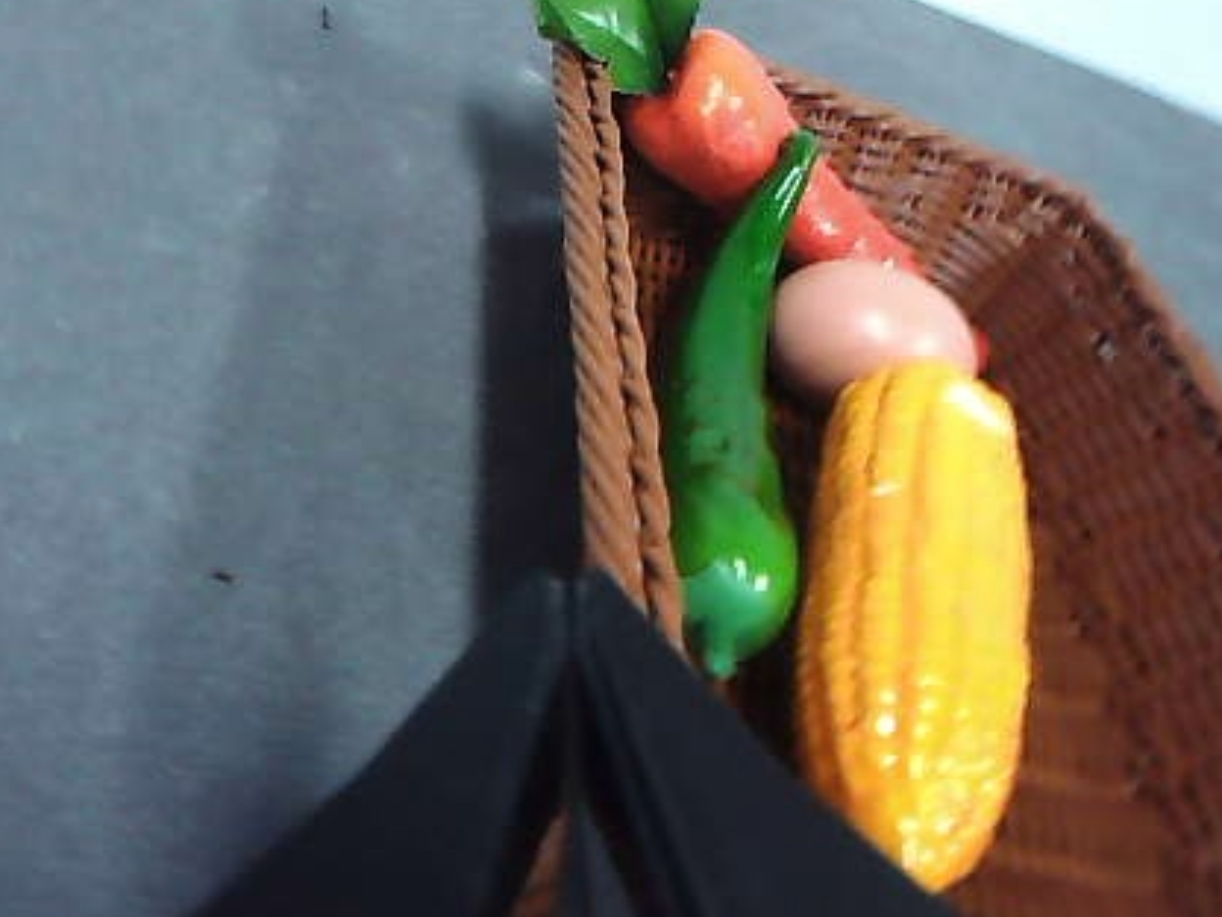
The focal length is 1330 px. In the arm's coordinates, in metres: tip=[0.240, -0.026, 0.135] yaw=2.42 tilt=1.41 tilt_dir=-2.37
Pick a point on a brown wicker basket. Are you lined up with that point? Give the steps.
Brown wicker basket: at (1211, 554)
Spot straight below the gripper: below the picture
Offset right in the picture ≈ 0.203 m
Offset up in the picture ≈ 0.164 m
Picture right, in the arm's axes = (cos(yaw), sin(yaw)) = (cos(2.42), sin(2.42)) = (-0.751, 0.661)
Picture up, in the arm's axes = (-sin(yaw), cos(yaw)) = (-0.661, -0.751)
Move = offset right * picture right + offset up * picture up = 0.203 * (-0.751, 0.661) + 0.164 * (-0.661, -0.751) = (-0.261, 0.011) m
Goal = tip + move = (0.240, -0.026) + (-0.261, 0.011) = (-0.021, -0.015) m
Length of the move = sqrt((-0.261)^2 + 0.011^2) = 0.261 m
Lined up (within 0.02 m)? 0.261 >= 0.02, so no
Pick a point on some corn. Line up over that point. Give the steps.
Corn: at (917, 615)
Spot straight below the gripper: below the picture
Offset right in the picture ≈ 0.097 m
Offset up in the picture ≈ 0.094 m
Picture right, in the arm's axes = (cos(yaw), sin(yaw)) = (cos(2.42), sin(2.42)) = (-0.751, 0.661)
Picture up, in the arm's axes = (-sin(yaw), cos(yaw)) = (-0.661, -0.751)
Move = offset right * picture right + offset up * picture up = 0.097 * (-0.751, 0.661) + 0.094 * (-0.661, -0.751) = (-0.135, -0.006) m
Goal = tip + move = (0.240, -0.026) + (-0.135, -0.006) = (0.105, -0.032) m
Length of the move = sqrt((-0.135)^2 + (-0.006)^2) = 0.135 m
Already lined up (within 0.02 m)? 0.135 >= 0.02, so no
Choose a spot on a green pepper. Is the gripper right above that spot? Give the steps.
Green pepper: at (727, 433)
Spot straight below the gripper: below the picture
Offset right in the picture ≈ 0.068 m
Offset up in the picture ≈ 0.149 m
Picture right, in the arm's axes = (cos(yaw), sin(yaw)) = (cos(2.42), sin(2.42)) = (-0.751, 0.661)
Picture up, in the arm's axes = (-sin(yaw), cos(yaw)) = (-0.661, -0.751)
Move = offset right * picture right + offset up * picture up = 0.068 * (-0.751, 0.661) + 0.149 * (-0.661, -0.751) = (-0.150, -0.067) m
Goal = tip + move = (0.240, -0.026) + (-0.150, -0.067) = (0.090, -0.093) m
Length of the move = sqrt((-0.150)^2 + (-0.067)^2) = 0.164 m
Lined up (within 0.02 m)? 0.164 >= 0.02, so no
